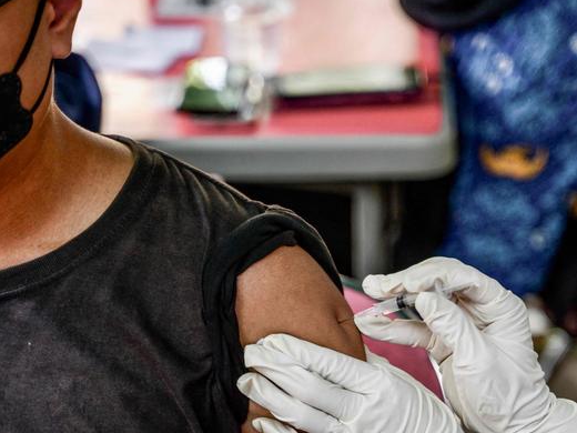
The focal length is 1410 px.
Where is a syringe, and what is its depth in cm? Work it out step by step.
Pixel: (406, 301)
Edge pixels: (354, 315), (471, 284)
Size in the image = sqrt((471 - 354)**2 + (315 - 284)**2) = 121 px
Real size ~ 10.4 cm
Depth = focal length * real size / size in the image = 1410 * 10.4 / 121 = 121.2 cm
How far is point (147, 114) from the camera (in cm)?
181.8
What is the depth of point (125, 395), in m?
1.13
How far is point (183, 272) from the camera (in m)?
1.14
